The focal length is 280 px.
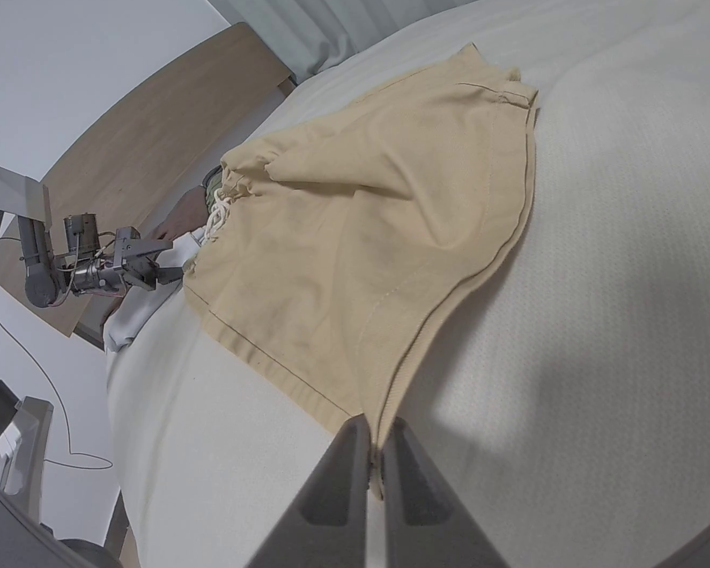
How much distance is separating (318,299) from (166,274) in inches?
15.42

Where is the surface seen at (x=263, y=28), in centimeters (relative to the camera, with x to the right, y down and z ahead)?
(-45.1, -118.3, 97.7)

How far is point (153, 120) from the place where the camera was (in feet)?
2.73

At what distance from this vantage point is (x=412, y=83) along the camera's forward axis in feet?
0.94

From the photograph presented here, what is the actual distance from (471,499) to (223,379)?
18.0 centimetres

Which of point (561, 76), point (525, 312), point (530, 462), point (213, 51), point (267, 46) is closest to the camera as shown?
point (530, 462)

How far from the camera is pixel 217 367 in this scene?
20.6 centimetres

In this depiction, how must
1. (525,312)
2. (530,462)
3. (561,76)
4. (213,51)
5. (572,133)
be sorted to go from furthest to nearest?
(213,51) > (561,76) > (572,133) > (525,312) > (530,462)

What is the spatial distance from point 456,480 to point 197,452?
0.18 metres

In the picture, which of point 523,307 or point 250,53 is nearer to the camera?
point 523,307

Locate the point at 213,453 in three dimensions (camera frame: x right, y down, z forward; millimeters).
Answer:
(-93, 110, 156)

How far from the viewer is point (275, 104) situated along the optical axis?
3.924 feet

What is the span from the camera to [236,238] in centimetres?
32.6

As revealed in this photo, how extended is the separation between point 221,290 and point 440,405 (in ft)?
0.79

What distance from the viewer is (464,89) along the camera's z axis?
15.2 cm

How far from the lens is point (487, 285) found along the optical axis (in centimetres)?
10.8

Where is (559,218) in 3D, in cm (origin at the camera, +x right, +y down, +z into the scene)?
(8.9, -2.8, 10.1)

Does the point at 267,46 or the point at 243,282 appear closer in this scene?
the point at 243,282

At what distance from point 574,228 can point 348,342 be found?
0.367 ft

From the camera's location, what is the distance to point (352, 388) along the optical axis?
4.89 inches

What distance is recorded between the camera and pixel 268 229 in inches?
10.09

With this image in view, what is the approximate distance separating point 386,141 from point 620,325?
154 millimetres

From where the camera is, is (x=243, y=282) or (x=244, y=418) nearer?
(x=244, y=418)
